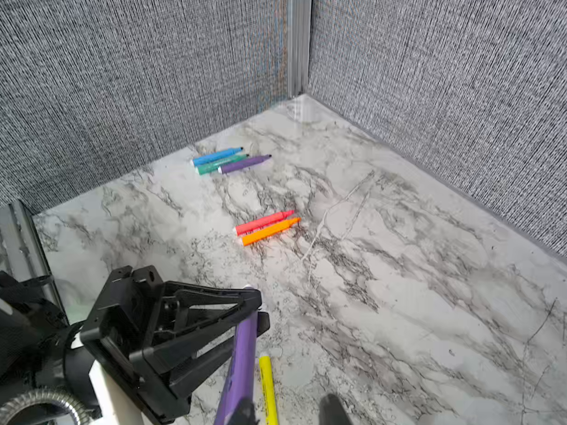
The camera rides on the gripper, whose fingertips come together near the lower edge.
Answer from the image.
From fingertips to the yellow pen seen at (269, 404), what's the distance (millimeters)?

330

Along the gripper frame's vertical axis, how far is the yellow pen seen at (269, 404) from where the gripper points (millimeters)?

down by 260

